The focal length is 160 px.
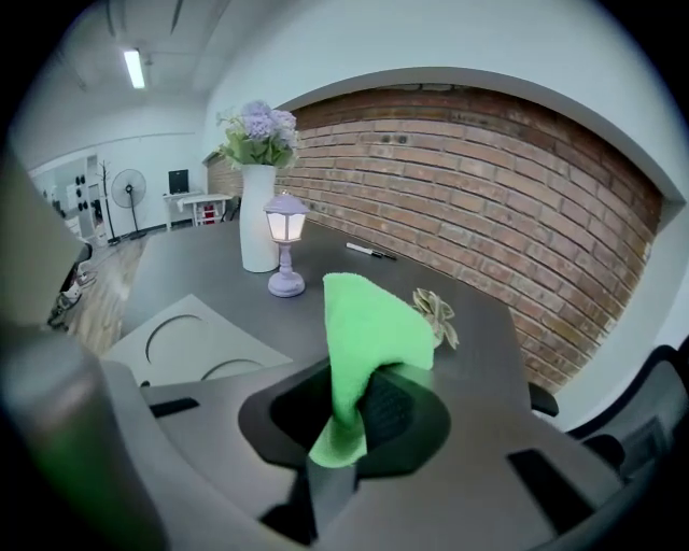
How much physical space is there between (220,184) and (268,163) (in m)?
2.866

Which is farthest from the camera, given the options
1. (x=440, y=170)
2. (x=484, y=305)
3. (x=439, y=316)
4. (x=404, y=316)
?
(x=440, y=170)

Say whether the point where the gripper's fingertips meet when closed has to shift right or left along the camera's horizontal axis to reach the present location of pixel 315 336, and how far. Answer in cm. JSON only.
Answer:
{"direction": "left", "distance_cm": 4.3}

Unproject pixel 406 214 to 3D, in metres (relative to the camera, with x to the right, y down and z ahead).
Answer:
(0.220, -0.239, 0.578)

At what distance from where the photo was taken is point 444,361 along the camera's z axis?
0.225 m

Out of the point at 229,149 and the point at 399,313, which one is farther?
the point at 229,149

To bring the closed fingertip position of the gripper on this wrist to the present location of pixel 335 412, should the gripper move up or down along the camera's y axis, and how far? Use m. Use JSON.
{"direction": "down", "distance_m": 0.039}

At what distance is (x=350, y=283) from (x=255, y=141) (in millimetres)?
272

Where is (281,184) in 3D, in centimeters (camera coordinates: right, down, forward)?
(-46.6, -64.6, 99.5)

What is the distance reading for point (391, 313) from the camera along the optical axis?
0.099 m

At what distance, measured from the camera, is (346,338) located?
9.1 centimetres

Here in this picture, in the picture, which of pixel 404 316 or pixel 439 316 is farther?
pixel 439 316

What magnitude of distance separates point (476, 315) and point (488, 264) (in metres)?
0.220

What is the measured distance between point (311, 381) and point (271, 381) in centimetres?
2.0

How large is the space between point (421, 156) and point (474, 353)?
618mm

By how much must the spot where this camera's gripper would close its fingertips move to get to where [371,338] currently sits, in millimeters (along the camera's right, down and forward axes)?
(20, -19, -19)

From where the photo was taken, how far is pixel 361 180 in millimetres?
647

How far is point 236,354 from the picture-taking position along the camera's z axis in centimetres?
13.5

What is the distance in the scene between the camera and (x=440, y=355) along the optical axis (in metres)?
0.235

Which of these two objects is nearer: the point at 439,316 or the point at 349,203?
the point at 439,316

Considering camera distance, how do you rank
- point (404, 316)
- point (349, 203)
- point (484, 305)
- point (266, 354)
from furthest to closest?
point (349, 203) > point (484, 305) > point (266, 354) > point (404, 316)

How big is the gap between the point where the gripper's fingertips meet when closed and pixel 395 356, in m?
0.041

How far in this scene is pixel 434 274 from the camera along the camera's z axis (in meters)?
0.522

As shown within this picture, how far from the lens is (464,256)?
490 millimetres

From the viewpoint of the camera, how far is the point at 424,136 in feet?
1.433

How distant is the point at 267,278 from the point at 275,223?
153 millimetres

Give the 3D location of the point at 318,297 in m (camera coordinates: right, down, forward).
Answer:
(-0.061, 0.041, 0.321)
